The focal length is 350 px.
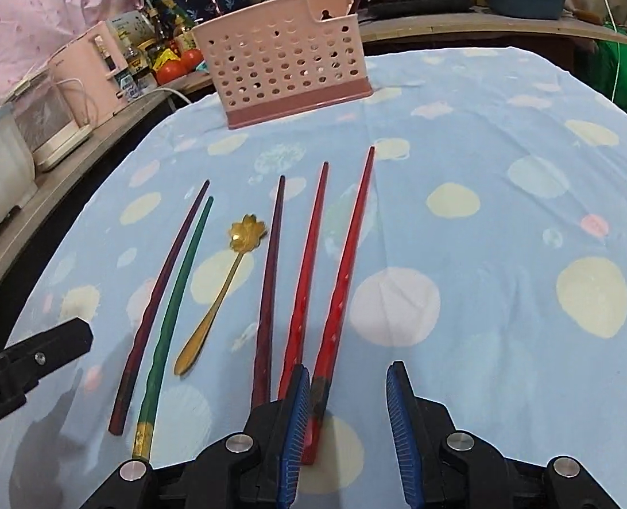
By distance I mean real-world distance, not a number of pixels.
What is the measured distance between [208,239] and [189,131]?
0.285 metres

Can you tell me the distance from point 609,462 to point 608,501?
76 millimetres

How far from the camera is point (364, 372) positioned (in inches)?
5.96

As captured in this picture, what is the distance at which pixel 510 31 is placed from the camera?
55.8 centimetres

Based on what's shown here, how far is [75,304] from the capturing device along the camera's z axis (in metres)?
0.261

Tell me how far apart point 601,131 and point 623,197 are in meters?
0.107

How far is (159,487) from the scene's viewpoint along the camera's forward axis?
0.210 feet

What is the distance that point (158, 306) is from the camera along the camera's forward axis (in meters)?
0.224

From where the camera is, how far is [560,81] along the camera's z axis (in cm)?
33.0

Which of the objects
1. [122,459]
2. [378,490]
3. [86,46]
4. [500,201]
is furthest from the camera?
[86,46]

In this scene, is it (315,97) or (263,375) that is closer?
(263,375)

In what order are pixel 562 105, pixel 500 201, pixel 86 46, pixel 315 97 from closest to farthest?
pixel 500 201
pixel 562 105
pixel 315 97
pixel 86 46

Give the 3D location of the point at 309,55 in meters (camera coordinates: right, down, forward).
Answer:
(-0.009, -0.229, 0.363)

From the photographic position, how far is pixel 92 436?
16.3 cm

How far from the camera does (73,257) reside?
0.327 metres

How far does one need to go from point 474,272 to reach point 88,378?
252mm

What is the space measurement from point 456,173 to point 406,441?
202 millimetres

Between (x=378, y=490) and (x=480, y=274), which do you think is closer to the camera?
(x=378, y=490)

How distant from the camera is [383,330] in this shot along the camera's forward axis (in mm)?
164

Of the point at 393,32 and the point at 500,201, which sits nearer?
the point at 500,201

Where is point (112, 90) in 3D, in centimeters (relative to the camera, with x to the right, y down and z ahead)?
(-50.2, -41.4, 71.2)

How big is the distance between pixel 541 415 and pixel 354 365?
0.086 meters

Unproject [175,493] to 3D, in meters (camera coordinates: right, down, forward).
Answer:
(-0.033, 0.053, 0.063)
